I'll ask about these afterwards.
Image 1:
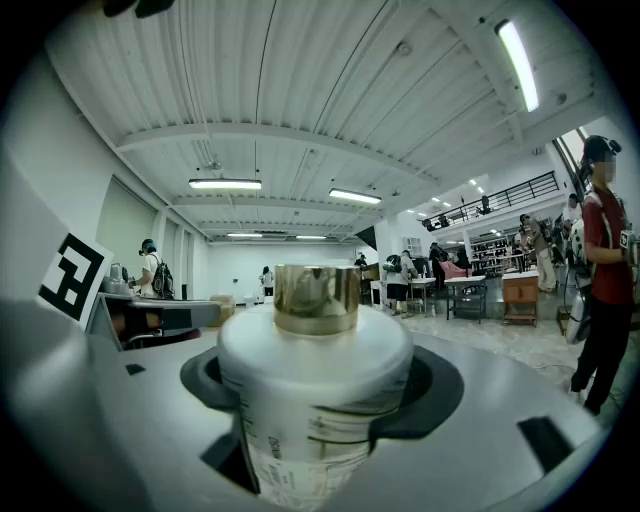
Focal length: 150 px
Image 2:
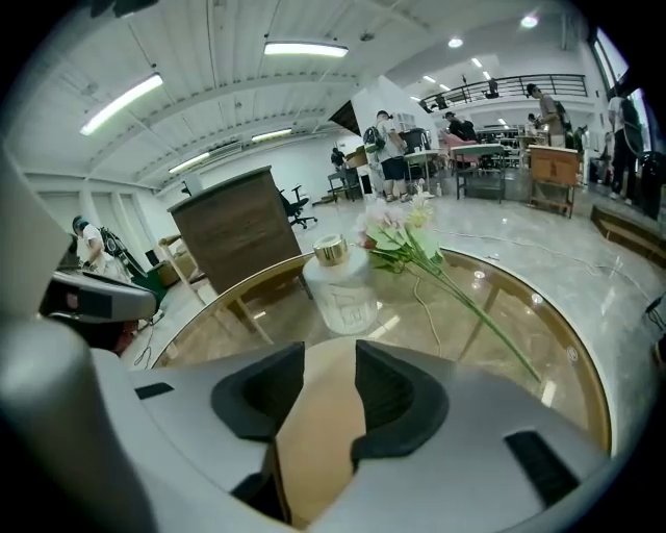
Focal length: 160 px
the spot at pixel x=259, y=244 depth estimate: 0.68 m
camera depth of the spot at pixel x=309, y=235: 2.16 m
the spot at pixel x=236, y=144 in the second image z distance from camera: 3.29 m
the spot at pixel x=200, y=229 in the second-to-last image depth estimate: 3.94 m
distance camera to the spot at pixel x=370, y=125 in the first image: 1.47 m
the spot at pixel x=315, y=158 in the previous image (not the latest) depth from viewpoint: 2.07 m
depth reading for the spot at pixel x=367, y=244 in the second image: 0.22 m
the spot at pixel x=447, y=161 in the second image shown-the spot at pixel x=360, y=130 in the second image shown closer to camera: The spot at pixel x=447, y=161 in the second image shown
